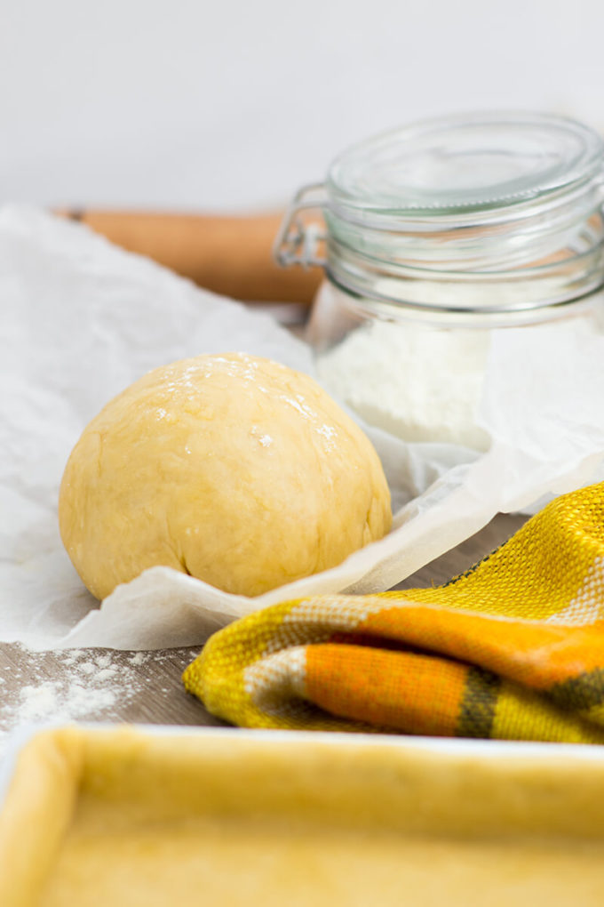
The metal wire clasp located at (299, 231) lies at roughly 0.583 metres from the camera.
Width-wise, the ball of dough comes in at 0.102 metres.
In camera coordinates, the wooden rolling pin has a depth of 0.699 metres.
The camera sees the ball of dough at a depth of 0.425 metres.
